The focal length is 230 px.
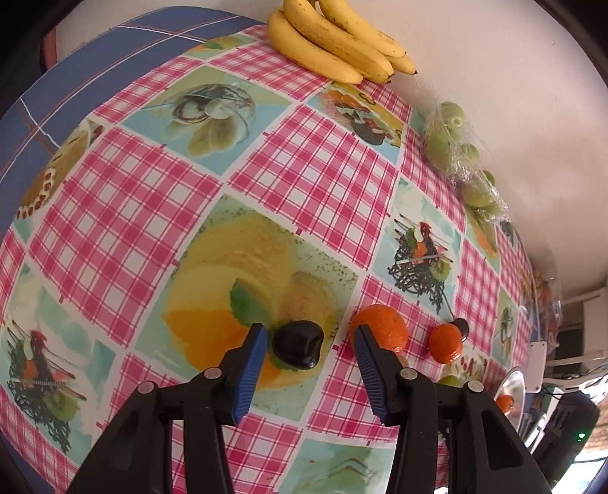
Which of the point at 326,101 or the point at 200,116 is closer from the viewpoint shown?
the point at 200,116

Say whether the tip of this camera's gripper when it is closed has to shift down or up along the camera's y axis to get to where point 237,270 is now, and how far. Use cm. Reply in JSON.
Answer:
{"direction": "up", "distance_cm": 3.3}

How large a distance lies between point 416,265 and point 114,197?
248mm

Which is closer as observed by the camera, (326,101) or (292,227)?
(292,227)

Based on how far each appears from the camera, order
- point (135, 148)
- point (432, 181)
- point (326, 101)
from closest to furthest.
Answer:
1. point (135, 148)
2. point (326, 101)
3. point (432, 181)

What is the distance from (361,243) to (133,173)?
17.8 cm

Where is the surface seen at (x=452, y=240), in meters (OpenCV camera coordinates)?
(0.165, -0.031, 0.230)

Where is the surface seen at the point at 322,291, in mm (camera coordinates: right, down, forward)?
(9, 16, 155)

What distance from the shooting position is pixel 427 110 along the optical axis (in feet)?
0.933

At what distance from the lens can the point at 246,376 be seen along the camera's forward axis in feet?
0.241

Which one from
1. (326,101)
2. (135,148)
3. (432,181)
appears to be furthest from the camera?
(432,181)

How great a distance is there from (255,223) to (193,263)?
4.7cm

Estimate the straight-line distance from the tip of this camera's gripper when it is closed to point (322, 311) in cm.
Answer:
2.4

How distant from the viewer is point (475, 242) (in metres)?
0.256

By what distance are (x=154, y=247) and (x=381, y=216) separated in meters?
0.175

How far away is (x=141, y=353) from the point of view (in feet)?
0.332

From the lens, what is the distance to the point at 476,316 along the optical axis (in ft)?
0.748

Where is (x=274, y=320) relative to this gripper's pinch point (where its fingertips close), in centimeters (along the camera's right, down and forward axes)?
(-2.1, -0.3, 0.8)

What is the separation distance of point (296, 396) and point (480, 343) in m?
0.244

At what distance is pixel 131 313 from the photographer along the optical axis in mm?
104

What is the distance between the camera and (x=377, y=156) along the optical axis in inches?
8.17

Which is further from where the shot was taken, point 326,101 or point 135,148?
point 326,101

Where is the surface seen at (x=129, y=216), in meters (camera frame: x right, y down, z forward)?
(-0.114, -0.032, 0.113)

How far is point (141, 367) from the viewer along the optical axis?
9.9 cm

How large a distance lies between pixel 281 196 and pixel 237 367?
0.119 meters

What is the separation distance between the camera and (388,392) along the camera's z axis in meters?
0.066

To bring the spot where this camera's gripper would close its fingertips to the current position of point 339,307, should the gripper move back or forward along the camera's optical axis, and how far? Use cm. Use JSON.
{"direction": "forward", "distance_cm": 2.7}
